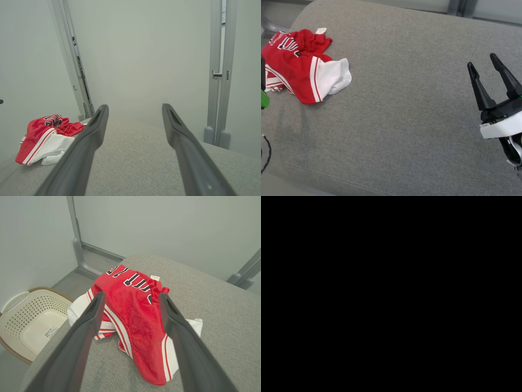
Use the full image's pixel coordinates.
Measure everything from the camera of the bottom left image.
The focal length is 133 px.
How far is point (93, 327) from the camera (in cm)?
7.9
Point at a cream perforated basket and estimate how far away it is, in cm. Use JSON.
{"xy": [43, 307], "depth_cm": 62.7}
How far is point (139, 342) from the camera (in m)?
0.196
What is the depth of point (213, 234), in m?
0.589
